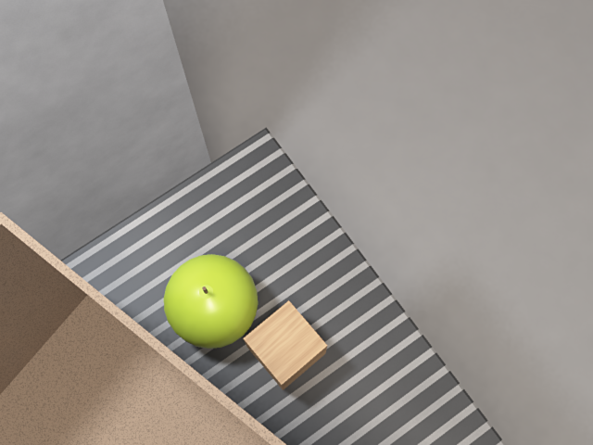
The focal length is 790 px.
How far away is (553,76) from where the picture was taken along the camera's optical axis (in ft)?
4.306

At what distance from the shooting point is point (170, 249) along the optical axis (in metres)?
0.563

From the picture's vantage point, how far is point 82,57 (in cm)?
70.5

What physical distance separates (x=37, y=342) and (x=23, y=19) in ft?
0.847

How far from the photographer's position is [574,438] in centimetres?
114.0

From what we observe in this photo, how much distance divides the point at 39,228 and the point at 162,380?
463 mm

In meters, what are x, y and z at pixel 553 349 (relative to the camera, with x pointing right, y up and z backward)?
(0.385, -0.189, -1.179)

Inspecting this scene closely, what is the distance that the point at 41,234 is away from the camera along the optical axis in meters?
0.946

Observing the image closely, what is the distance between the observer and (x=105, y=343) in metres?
0.540

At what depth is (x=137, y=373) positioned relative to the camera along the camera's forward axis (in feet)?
1.752

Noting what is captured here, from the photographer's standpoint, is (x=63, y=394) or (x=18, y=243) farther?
(x=63, y=394)

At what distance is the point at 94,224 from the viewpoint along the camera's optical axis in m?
1.017

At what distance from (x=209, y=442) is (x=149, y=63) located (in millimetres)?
409

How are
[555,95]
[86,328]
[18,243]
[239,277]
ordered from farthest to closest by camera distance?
[555,95]
[86,328]
[239,277]
[18,243]

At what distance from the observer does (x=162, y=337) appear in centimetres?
54.4

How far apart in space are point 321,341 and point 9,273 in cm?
19.4

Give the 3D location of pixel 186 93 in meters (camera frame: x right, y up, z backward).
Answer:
(-0.122, 0.144, -0.877)

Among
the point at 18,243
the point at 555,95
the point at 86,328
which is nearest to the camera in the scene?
the point at 18,243

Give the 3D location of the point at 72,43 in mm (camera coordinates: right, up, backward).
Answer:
(-193, 155, -679)

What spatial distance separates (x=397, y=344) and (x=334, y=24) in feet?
2.974

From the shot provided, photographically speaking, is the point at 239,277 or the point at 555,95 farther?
the point at 555,95

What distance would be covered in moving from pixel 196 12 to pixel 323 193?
15.48 inches

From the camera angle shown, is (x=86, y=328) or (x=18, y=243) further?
(x=86, y=328)
